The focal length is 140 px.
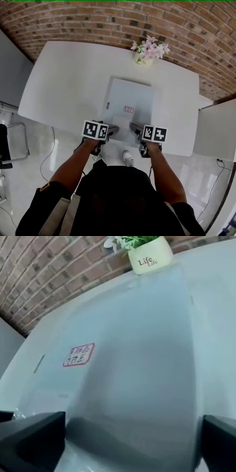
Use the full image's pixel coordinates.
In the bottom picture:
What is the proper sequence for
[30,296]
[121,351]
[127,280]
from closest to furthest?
[121,351]
[127,280]
[30,296]

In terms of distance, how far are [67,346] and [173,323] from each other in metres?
0.14

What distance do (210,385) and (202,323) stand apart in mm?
90

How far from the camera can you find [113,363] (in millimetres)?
124

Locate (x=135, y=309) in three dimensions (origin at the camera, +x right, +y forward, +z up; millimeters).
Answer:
(19, 147, 50)

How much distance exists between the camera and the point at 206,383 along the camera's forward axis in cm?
12.3

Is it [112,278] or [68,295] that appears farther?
[68,295]

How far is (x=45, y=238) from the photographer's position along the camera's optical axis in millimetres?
405

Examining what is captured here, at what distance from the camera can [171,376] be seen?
0.10m

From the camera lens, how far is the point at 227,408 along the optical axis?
9.8cm

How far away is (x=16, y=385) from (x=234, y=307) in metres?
0.60

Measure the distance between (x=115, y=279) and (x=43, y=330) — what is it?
394 millimetres

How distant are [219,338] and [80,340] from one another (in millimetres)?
174

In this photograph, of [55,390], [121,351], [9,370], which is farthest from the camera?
[9,370]

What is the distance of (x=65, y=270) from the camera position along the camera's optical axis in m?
0.52

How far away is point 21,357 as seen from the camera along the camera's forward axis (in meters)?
0.56

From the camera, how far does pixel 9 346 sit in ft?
2.88

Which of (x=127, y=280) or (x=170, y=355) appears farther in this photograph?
(x=127, y=280)

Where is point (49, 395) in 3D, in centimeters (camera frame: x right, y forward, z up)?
(-8.2, 15.4, -4.9)

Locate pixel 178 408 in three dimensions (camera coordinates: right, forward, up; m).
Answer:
(0.039, 0.083, -0.037)

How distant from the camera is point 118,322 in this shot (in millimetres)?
148

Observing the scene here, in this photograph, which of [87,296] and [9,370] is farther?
[9,370]

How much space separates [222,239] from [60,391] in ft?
1.83
